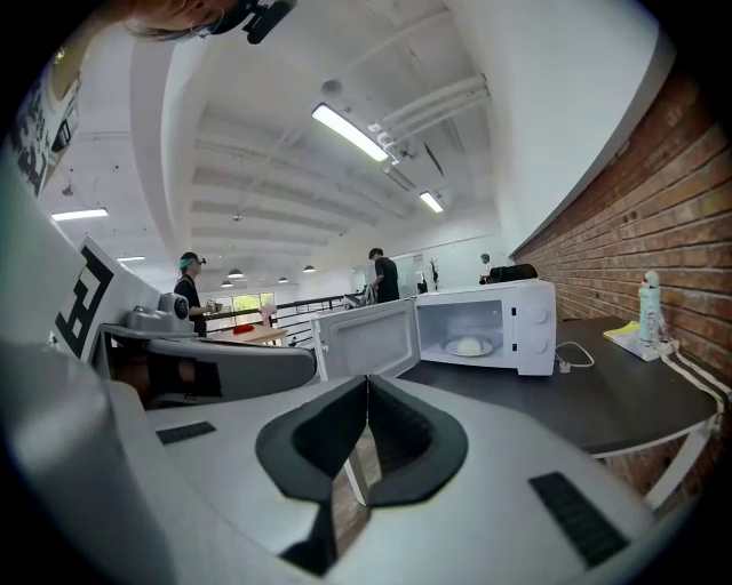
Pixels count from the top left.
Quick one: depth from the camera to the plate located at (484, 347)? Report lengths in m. Roughly 0.49 metres
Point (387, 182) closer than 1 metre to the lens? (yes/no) No
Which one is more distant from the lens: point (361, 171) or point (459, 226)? Point (459, 226)
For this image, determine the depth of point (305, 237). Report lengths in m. Roughly 5.31 metres
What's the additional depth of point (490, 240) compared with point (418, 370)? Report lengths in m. Roughly 3.27 metres
